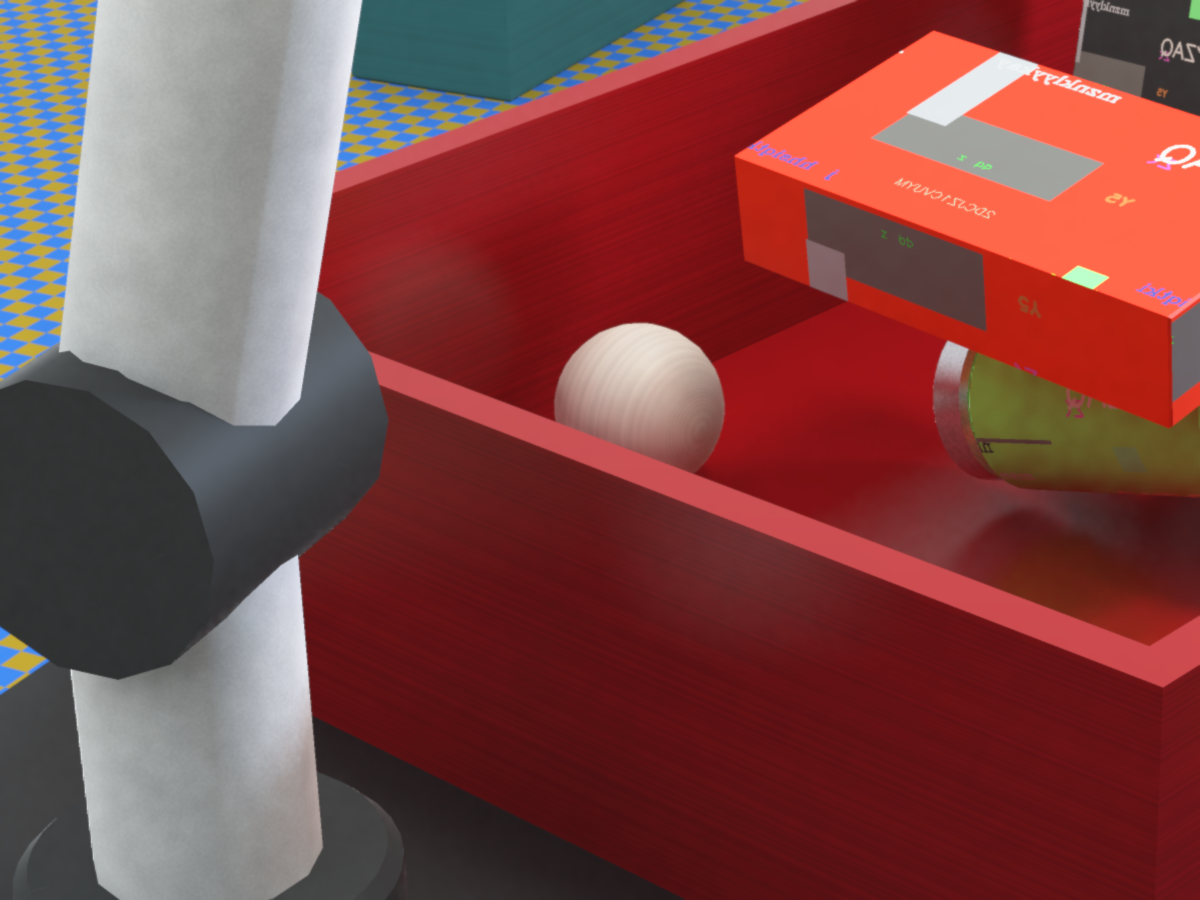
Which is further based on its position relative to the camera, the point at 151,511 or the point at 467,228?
the point at 467,228

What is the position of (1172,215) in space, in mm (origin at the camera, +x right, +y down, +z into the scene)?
(169, -69, 979)

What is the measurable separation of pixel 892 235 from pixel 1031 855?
264 millimetres

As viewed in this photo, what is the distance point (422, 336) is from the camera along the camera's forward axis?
3.610ft

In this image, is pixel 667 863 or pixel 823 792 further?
pixel 667 863

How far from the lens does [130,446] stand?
759mm

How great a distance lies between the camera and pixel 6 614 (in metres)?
0.797

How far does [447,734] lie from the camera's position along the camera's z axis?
0.947 metres

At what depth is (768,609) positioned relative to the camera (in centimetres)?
83.1

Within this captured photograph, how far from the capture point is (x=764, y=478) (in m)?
1.123

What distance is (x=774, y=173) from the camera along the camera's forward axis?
1.026m

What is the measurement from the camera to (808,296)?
124.3cm

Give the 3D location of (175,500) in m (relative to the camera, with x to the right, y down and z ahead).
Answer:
(-0.097, 0.012, 0.760)

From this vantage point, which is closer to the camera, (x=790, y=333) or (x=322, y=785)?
(x=322, y=785)

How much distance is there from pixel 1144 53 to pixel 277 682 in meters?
0.521

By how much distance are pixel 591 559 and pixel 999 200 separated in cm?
20.1

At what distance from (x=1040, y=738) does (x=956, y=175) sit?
0.913 ft

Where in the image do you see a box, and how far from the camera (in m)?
(997,217), 0.989 m
